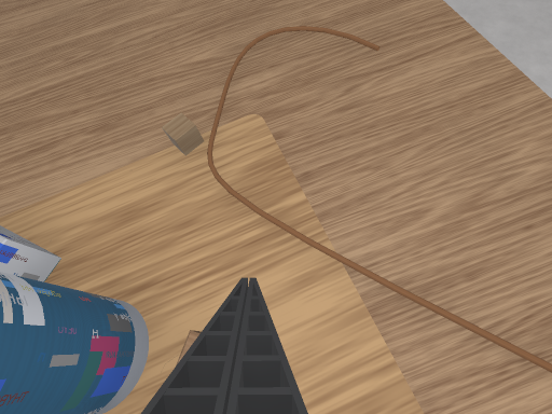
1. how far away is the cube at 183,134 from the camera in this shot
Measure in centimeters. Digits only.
21.6
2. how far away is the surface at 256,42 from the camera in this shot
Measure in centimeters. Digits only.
27.6
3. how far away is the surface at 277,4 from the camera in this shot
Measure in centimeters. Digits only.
30.3
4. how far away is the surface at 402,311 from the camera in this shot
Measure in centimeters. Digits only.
16.6
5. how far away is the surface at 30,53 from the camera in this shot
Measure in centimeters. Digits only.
31.9
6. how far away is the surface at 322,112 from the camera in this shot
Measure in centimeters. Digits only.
23.5
